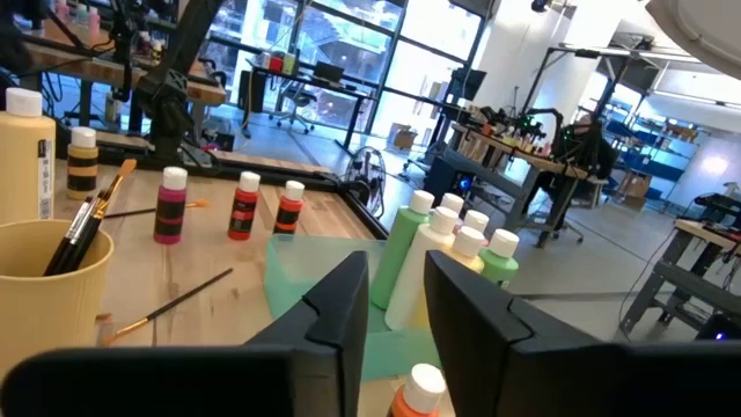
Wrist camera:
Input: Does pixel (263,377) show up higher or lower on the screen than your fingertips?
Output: lower
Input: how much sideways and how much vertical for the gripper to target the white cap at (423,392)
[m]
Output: right by 0.027 metres, down by 0.157 metres
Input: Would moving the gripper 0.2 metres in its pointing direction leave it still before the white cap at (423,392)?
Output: no
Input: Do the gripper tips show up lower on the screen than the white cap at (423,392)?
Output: no
